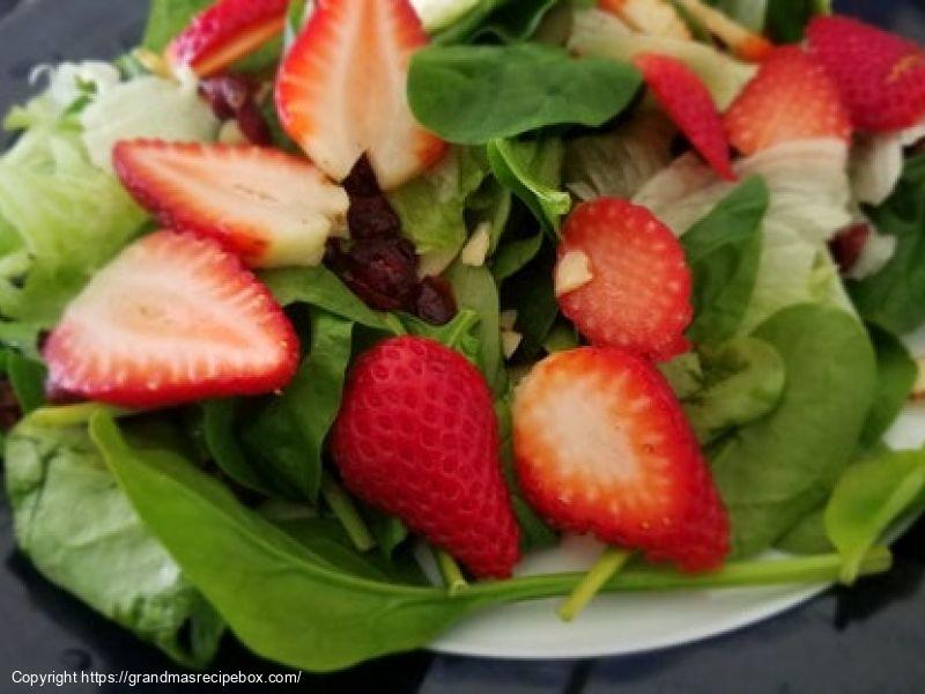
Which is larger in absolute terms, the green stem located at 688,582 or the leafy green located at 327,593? leafy green
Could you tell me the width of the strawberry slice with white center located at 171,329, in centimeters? 2.4
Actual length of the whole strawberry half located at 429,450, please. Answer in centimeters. 3.6
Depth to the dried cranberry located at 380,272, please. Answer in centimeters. 26.9
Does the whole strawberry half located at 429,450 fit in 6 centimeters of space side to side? Yep
